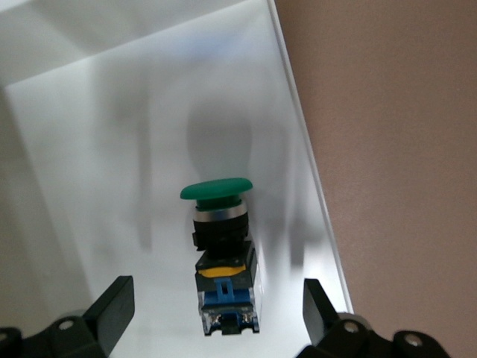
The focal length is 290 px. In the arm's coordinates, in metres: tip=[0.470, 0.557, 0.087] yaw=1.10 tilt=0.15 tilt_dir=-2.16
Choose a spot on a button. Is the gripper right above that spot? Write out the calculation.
Button: at (222, 253)
Going straight down, the gripper lands at: (221, 285)
Gap right in the picture ≈ 0.004 m
Gap up in the picture ≈ 0.023 m
Picture right, in the arm's axes = (cos(yaw), sin(yaw)) = (cos(1.10), sin(1.10)) = (0.454, 0.891)
Picture up, in the arm's axes = (-sin(yaw), cos(yaw)) = (-0.891, 0.454)
Move = gap right × picture right + gap up × picture up = 0.004 × (0.454, 0.891) + 0.023 × (-0.891, 0.454) = (-0.019, 0.014) m
New position = tip + move = (0.470, 0.557) + (-0.019, 0.014) = (0.451, 0.571) m
Length of the move = √((-0.019)² + 0.014²) = 0.024 m
Lined up (within 0.02 m)? 0.024 ≥ 0.02, so no
